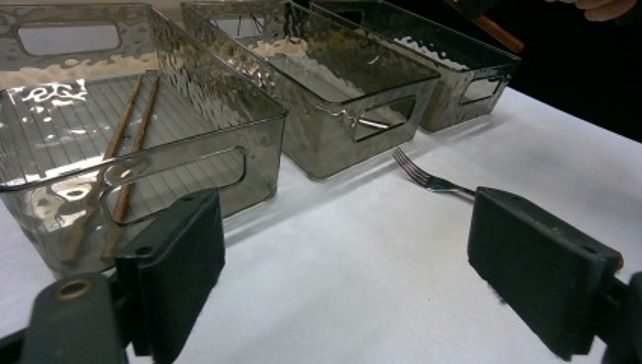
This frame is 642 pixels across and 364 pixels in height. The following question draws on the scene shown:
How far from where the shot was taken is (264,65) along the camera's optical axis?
28.1cm

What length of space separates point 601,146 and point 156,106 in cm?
55.5

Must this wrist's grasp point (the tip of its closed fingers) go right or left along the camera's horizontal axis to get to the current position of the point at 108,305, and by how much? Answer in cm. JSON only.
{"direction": "left", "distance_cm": 4.5}

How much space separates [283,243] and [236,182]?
5.3 cm

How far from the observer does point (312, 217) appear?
255 mm

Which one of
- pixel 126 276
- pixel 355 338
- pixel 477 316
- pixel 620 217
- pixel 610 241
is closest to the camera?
pixel 126 276

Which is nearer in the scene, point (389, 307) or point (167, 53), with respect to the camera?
point (389, 307)

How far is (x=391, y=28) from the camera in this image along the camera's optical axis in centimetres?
55.5

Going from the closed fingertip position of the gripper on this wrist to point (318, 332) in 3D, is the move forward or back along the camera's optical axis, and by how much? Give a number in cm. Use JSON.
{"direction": "forward", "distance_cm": 7.4}

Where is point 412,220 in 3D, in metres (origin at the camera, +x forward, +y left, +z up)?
(0.270, -0.075, -0.031)

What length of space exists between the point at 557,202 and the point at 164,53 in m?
0.439

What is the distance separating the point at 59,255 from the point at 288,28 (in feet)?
1.348

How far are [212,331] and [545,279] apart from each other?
163mm

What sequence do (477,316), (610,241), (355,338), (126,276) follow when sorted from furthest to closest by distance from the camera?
(610,241) > (477,316) > (355,338) > (126,276)

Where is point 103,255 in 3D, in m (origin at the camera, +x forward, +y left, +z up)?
(0.185, 0.123, -0.041)

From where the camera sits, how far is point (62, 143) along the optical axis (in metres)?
0.272

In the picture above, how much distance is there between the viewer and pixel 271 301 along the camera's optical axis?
0.649ft

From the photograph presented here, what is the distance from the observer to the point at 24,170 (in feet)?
0.798

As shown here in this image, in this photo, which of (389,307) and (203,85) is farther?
(203,85)

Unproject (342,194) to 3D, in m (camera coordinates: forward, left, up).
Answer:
(0.282, -0.019, -0.011)

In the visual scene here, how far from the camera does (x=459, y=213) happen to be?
28.8 cm

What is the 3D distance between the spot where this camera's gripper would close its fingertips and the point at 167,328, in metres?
0.066

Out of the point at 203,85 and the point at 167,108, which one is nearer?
the point at 203,85

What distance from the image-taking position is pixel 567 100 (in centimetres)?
60.3

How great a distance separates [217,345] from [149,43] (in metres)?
0.345

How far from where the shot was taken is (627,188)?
365 millimetres

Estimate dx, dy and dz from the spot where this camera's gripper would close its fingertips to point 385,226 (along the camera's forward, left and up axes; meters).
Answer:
(0.147, -0.041, -0.028)
